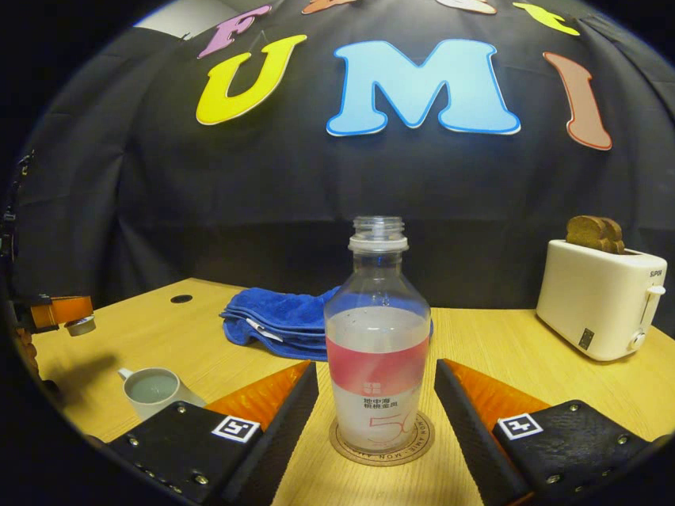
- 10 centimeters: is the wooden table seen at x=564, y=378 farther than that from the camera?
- Yes.
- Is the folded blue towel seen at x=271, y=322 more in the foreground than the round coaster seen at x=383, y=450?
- No.
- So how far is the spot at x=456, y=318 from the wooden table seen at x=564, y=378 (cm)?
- 22.9 centimeters.
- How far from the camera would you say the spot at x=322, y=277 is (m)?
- 0.521 meters.
